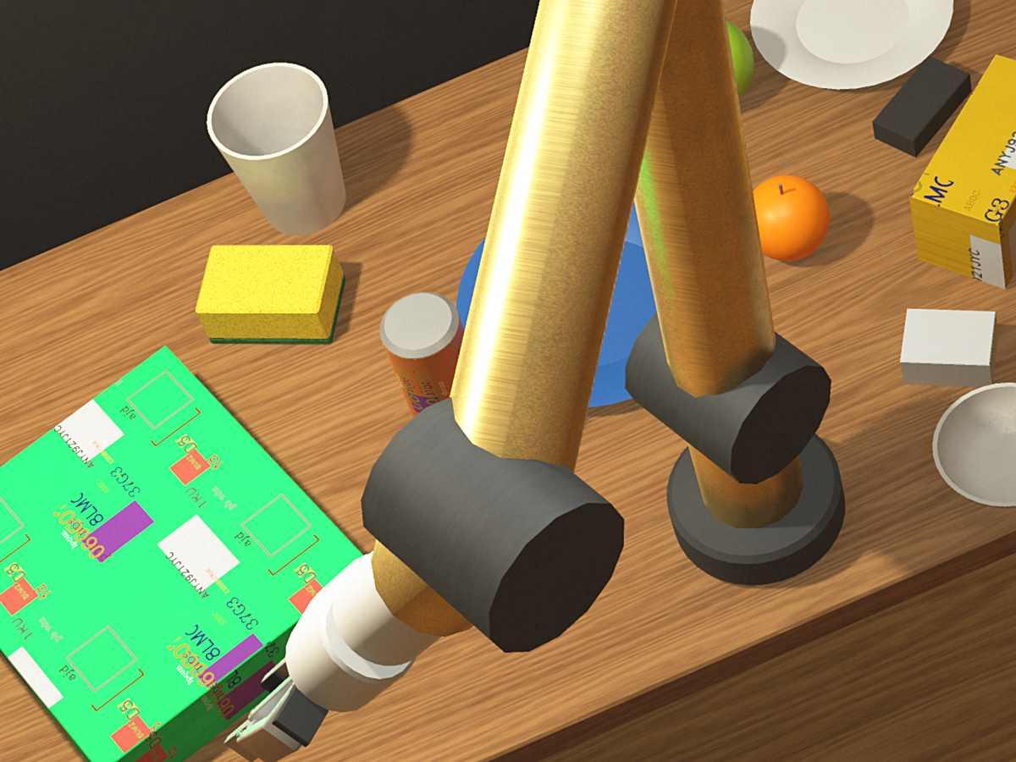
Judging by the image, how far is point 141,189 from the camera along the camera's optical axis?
233.5cm

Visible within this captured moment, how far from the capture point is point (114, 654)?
1.901m

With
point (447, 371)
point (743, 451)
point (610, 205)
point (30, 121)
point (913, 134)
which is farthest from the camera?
point (30, 121)

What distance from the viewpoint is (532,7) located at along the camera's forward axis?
2338mm

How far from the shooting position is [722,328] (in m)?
1.704

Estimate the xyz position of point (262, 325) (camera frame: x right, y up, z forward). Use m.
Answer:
(-0.173, 0.039, 2.066)

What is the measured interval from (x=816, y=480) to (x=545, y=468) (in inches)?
21.54

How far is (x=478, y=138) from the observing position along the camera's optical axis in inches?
84.88

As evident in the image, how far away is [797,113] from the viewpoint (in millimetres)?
2109

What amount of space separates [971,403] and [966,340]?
47mm

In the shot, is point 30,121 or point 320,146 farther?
point 30,121

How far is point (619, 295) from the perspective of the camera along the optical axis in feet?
6.703

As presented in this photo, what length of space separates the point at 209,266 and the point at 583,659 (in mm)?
420

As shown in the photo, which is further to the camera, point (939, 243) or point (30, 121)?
point (30, 121)

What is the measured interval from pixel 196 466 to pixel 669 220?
481 mm

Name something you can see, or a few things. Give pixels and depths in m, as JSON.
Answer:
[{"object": "block", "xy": [949, 347], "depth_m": 1.935}, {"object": "box", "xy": [974, 185], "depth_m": 1.949}]

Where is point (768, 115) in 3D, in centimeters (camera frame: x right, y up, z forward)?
(18.8, 19.2, 211.3)

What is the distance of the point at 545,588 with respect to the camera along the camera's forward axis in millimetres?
1373
